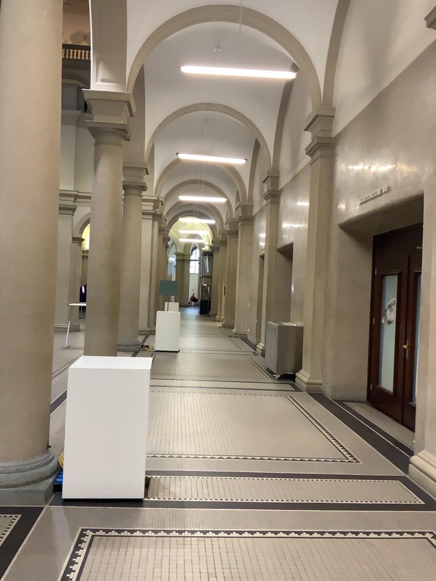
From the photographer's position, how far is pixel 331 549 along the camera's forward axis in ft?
10.1

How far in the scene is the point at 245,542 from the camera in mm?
3121

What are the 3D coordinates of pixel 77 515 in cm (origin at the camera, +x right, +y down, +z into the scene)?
(-97, 160, 336)

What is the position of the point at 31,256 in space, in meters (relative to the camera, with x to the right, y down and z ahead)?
(-1.41, -0.21, 3.68)

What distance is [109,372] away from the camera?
368 cm

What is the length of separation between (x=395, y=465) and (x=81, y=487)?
115 inches

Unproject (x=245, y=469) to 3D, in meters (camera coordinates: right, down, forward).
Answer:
(0.25, 1.65, 4.31)

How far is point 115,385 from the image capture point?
3.65 meters

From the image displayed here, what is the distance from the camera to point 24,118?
3.65 metres

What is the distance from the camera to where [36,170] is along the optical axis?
12.1 feet

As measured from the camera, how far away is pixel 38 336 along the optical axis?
3.75 metres

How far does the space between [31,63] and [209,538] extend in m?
3.62

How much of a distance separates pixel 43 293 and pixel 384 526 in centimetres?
302

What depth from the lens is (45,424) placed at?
151 inches

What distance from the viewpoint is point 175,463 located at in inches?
173

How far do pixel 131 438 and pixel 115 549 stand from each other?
2.64 ft
